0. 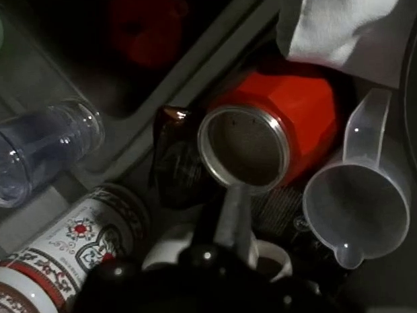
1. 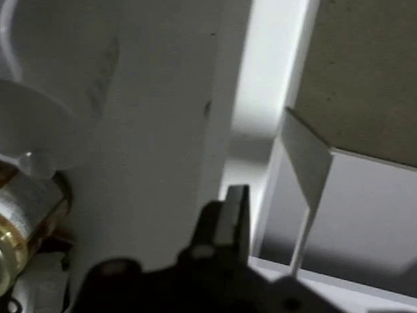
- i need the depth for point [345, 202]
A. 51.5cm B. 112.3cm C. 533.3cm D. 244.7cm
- B
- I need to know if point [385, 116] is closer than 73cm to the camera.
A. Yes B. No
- B
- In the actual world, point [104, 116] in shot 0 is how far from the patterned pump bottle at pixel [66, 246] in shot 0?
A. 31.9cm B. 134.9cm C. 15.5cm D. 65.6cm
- C
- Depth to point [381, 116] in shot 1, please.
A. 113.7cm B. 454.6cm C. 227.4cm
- A
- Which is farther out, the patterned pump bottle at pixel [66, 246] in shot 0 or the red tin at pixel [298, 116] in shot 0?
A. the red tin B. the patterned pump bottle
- B
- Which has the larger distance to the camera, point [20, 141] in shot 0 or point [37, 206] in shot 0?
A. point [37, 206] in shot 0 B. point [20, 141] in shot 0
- A
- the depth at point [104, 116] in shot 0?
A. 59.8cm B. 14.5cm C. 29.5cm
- A
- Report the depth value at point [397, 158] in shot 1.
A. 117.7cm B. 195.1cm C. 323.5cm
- A
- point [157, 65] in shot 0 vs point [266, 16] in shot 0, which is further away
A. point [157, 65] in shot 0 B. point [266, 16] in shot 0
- A
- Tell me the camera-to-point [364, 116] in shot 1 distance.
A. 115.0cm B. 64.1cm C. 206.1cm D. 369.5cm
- A
